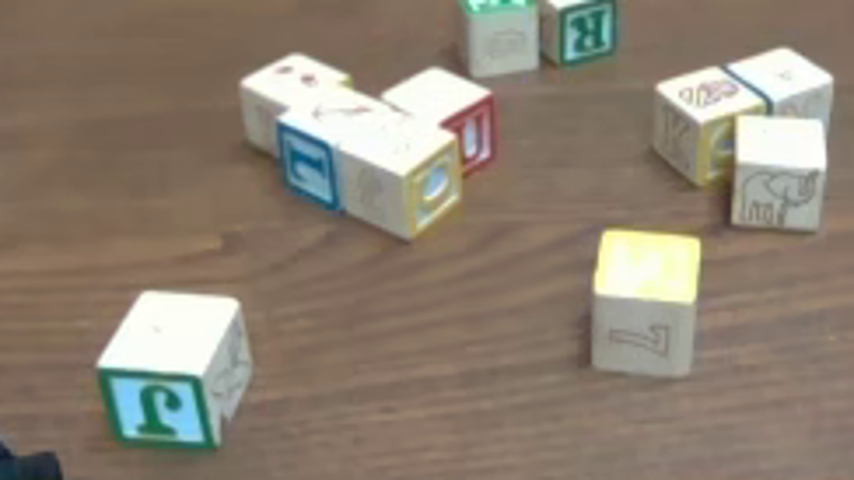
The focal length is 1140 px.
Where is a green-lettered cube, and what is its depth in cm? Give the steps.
Pixel: (176, 359)
Edge pixels: (175, 292), (175, 446)
Span in pixels = 446 - 292 = 154 px
Real span ≈ 4.2 cm
Distance from the camera = focal length · real span / span in pixels = 1140 · 4.2 / 154 = 31.1 cm
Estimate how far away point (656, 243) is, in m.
0.345
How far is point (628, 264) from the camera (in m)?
0.337
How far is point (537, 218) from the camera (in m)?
0.406
